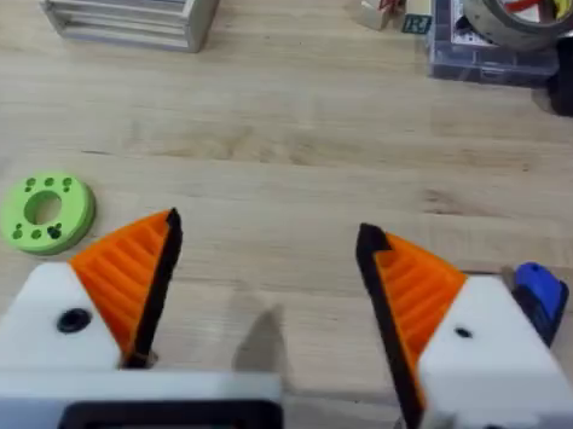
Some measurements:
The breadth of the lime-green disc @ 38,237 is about 9.1 centimetres.
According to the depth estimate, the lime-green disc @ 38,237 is 43.5 centimetres from the camera.
